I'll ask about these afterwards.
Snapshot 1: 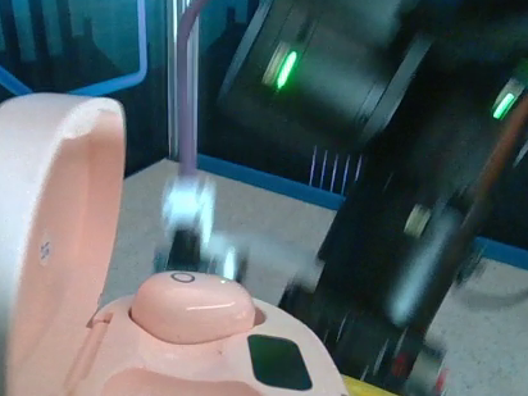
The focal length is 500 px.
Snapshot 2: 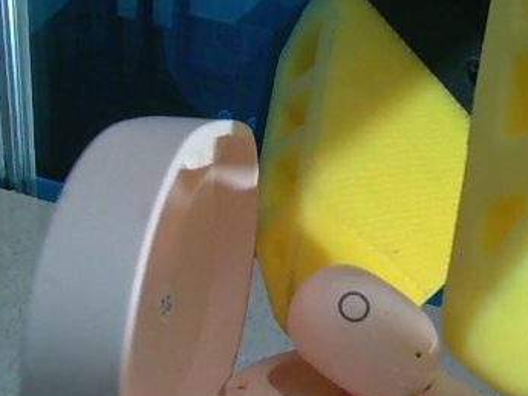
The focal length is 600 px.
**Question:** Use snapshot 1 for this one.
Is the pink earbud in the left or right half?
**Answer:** Left.

